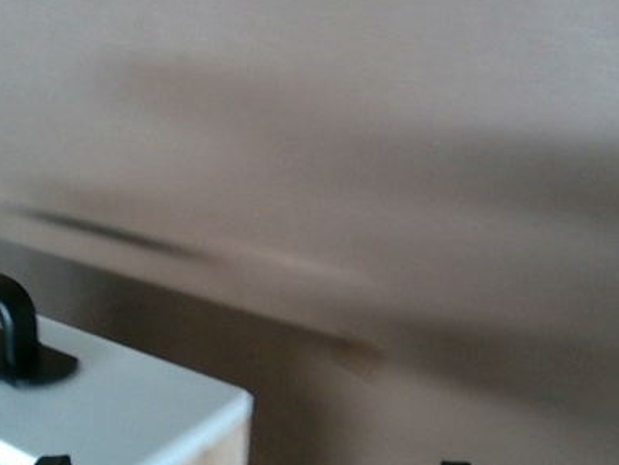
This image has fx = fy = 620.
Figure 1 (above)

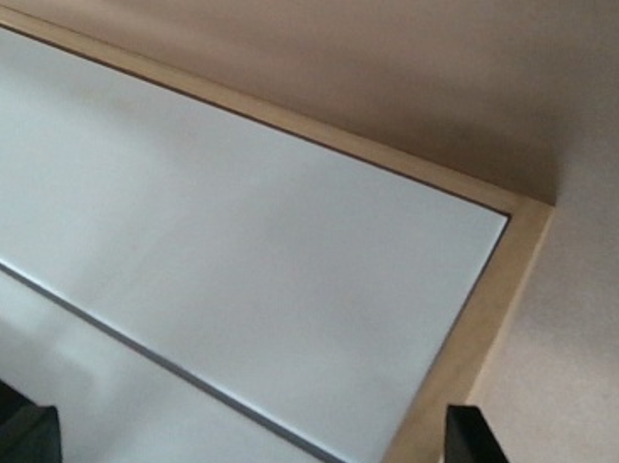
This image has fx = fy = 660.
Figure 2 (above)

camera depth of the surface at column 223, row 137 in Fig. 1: 35.7cm.
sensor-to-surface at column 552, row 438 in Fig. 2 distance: 28.9cm.
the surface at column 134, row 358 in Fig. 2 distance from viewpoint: 16.8cm.
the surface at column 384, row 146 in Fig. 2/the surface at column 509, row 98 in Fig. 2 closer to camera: The surface at column 509, row 98 in Fig. 2.
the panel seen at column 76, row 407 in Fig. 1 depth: 21.8cm.
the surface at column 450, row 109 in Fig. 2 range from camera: 21.0cm.
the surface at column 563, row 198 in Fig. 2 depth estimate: 21.0cm.
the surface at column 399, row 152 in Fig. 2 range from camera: 22.8cm.
